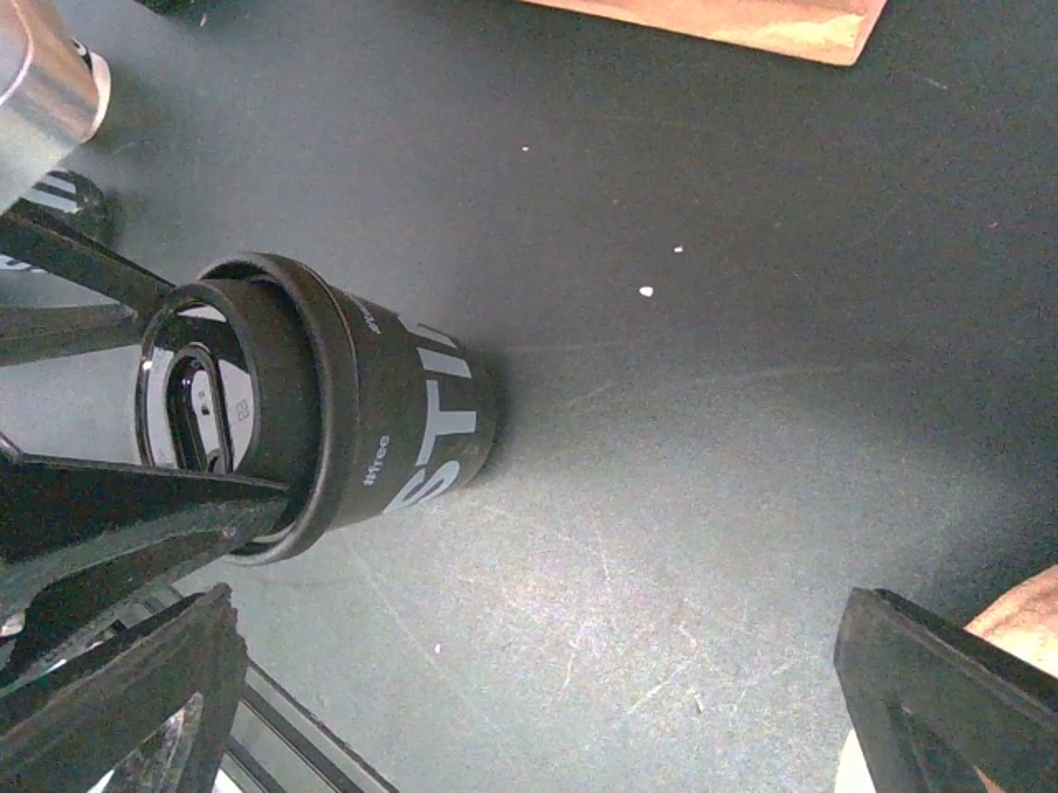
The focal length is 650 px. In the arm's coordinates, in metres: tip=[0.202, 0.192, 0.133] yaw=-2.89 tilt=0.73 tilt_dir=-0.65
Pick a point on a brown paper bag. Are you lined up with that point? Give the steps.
Brown paper bag: pixel (829, 32)
Going straight down, the gripper lands at: (734, 537)
Error right in the image ~ 0.036 m
Error up in the image ~ 0.149 m
Image right, in the arm's axes = (cos(yaw), sin(yaw)) = (cos(-2.89), sin(-2.89)) = (-0.969, -0.249)
Image up, in the arm's axes = (-sin(yaw), cos(yaw)) = (0.249, -0.969)
Move = error right * image right + error up * image up = 0.036 * (-0.969, -0.249) + 0.149 * (0.249, -0.969) = (0.002, -0.153) m
New position = tip + move = (0.202, 0.192) + (0.002, -0.153) = (0.204, 0.039) m
Distance to move = sqrt(0.002**2 + (-0.153)**2) = 0.153 m
Lined up (within 0.02 m)? 0.153 >= 0.02, so no
